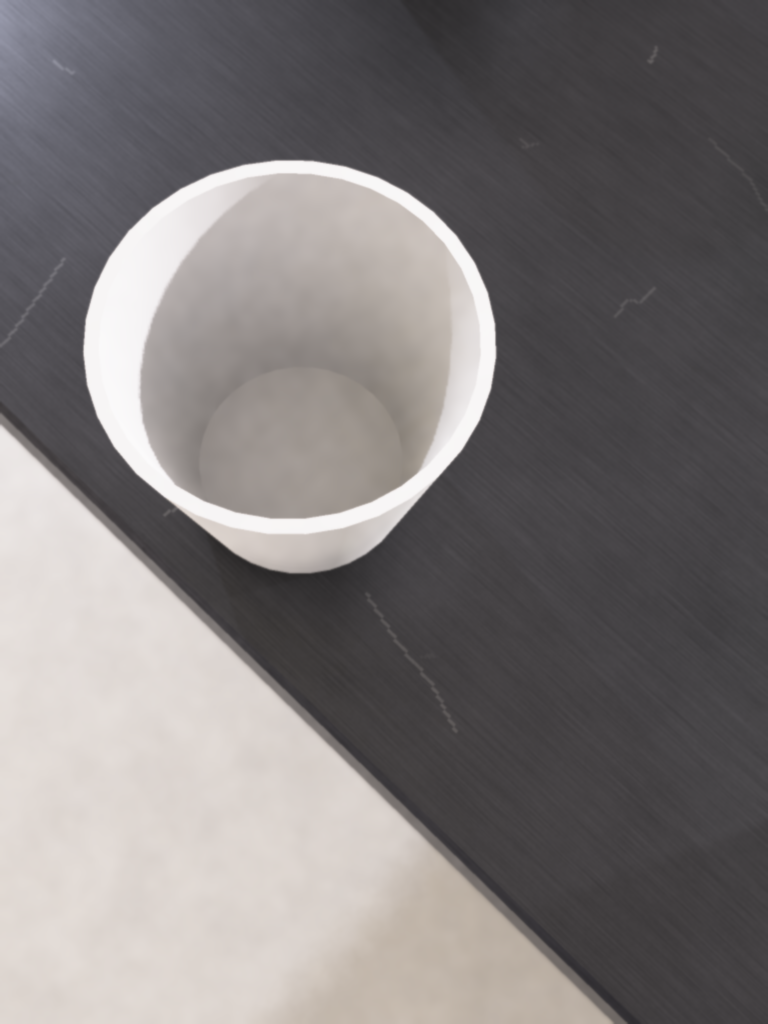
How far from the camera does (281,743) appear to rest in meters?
1.135

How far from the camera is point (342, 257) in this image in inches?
11.24

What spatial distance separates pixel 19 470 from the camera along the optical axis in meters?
1.207

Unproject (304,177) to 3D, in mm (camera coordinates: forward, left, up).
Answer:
(264, 17, 72)

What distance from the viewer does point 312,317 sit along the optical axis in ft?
1.010

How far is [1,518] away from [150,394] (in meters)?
0.965

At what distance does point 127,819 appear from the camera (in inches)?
43.66

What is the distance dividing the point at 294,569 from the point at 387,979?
2.837 ft

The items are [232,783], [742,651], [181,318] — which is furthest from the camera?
[232,783]

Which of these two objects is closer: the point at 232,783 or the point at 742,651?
the point at 742,651

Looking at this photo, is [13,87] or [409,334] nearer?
[409,334]

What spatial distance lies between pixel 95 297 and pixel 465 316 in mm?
77

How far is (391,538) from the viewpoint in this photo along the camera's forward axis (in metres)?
0.318

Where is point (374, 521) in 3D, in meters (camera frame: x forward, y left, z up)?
(0.247, 0.002, -0.002)

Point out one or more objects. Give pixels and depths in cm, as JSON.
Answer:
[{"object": "cup", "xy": [290, 357], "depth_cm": 32.3}]

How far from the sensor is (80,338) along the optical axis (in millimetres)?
332

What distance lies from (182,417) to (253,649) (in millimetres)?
60

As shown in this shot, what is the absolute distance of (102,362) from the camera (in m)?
0.250
